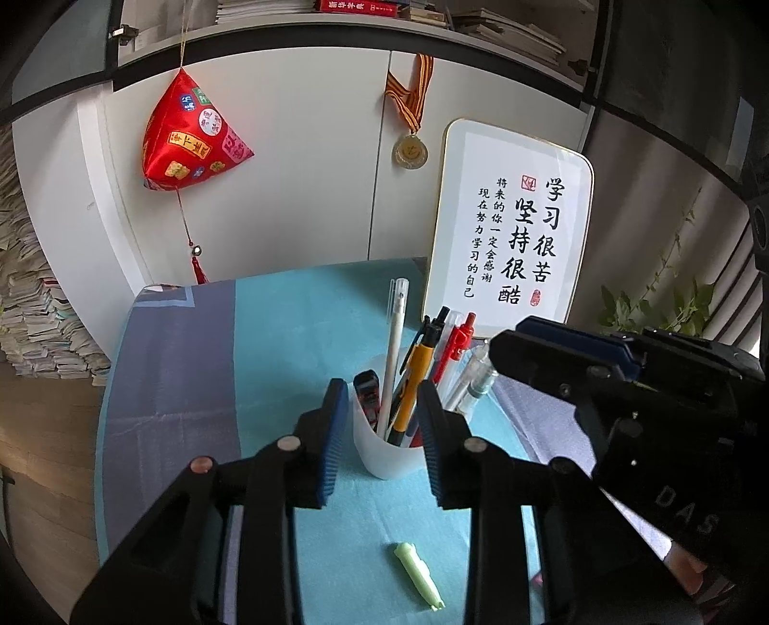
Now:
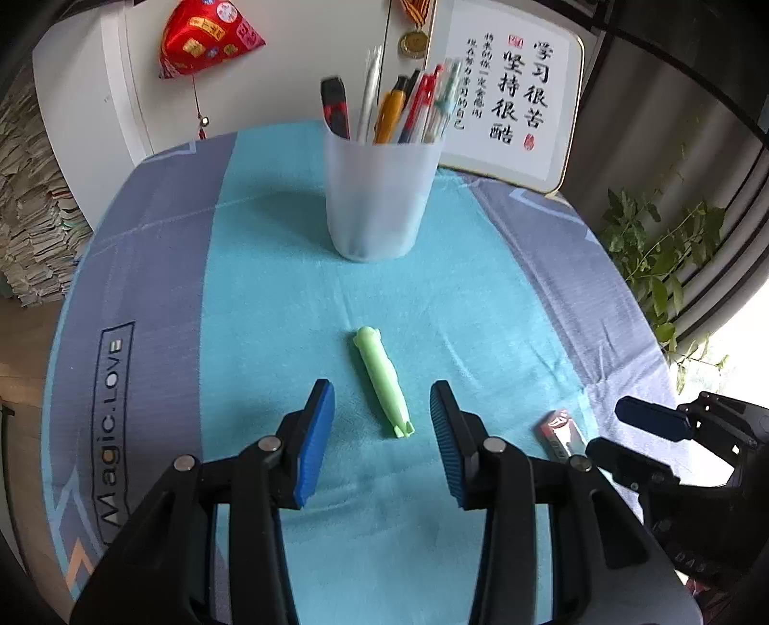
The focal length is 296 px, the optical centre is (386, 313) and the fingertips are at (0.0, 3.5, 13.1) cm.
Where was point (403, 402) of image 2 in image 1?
[435, 589]
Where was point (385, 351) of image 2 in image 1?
[419, 557]
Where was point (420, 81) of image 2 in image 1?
[448, 334]
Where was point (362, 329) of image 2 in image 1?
[401, 544]
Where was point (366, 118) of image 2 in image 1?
[391, 384]
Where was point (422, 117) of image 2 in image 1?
[450, 373]
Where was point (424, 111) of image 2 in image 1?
[452, 368]
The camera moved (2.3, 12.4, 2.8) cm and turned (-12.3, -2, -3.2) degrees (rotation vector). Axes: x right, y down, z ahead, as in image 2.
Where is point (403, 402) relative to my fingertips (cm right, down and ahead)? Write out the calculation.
Same point in image 1: (435, 589)
Lens distortion: too large to triangulate
Depth ≈ 15.3 cm
Right of the camera = (x - centre x) · depth / focal length = (403 - 386) · 15.3 / 296 = 0.9 cm
Down from the camera = (y - centre y) · depth / focal length = (402 - 313) · 15.3 / 296 = 4.6 cm
Offset = (right, down, depth) - fingertips = (0.9, 4.6, 15.3) - (0.0, 3.5, 13.1) = (0.9, 1.1, 2.2) cm
Would the fingertips close on that exact spot? no
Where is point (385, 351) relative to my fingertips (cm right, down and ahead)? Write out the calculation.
Same point in image 1: (419, 557)
Lens distortion: too large to triangulate
Depth ≈ 16.9 cm
Right of the camera = (x - centre x) · depth / focal length = (385 - 386) · 16.9 / 296 = -0.1 cm
Down from the camera = (y - centre y) · depth / focal length = (351 - 313) · 16.9 / 296 = 2.2 cm
Offset = (right, down, depth) - fingertips = (-0.1, 2.2, 16.9) - (0.0, 3.5, 13.1) = (-0.1, -1.3, 3.8) cm
Would the fingertips close on that exact spot? no
